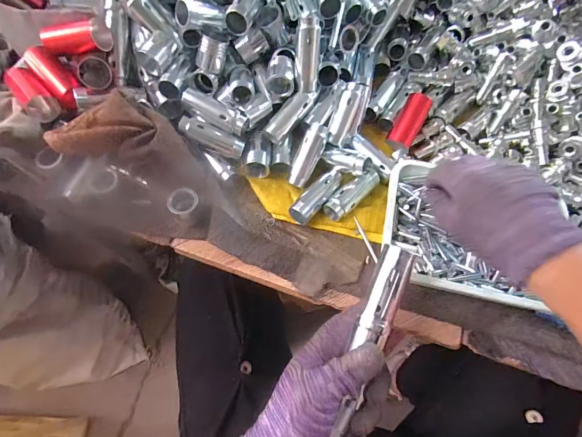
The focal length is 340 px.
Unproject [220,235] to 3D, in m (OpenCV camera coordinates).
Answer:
(-0.072, 0.017, 0.342)

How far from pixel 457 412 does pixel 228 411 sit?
1.122ft

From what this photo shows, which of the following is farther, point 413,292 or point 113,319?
point 113,319

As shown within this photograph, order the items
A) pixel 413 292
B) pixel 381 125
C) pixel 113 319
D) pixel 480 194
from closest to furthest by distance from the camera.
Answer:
pixel 480 194, pixel 413 292, pixel 381 125, pixel 113 319

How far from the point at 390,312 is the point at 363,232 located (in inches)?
4.39

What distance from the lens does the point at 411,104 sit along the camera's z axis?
1.273ft

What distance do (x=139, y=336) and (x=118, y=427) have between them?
0.655 ft

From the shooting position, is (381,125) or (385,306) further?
(381,125)

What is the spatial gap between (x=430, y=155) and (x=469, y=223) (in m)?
0.156

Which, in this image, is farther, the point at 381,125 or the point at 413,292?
the point at 381,125

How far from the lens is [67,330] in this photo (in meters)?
0.668

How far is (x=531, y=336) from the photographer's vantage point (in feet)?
1.072

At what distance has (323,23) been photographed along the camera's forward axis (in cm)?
36.2

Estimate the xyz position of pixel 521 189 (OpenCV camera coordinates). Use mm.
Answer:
(166, -21, 243)

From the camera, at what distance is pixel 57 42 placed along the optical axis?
35.5 centimetres

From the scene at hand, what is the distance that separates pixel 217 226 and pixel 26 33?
0.294 meters

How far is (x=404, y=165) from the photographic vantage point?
347 millimetres

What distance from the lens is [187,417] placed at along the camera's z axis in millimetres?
404

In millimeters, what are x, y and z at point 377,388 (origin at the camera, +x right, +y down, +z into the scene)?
(66, 130, 259)

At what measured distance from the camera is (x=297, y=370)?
0.818ft

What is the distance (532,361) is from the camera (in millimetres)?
316

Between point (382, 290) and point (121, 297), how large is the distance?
0.753 m

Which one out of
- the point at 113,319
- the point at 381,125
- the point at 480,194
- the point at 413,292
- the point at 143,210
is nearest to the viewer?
the point at 480,194
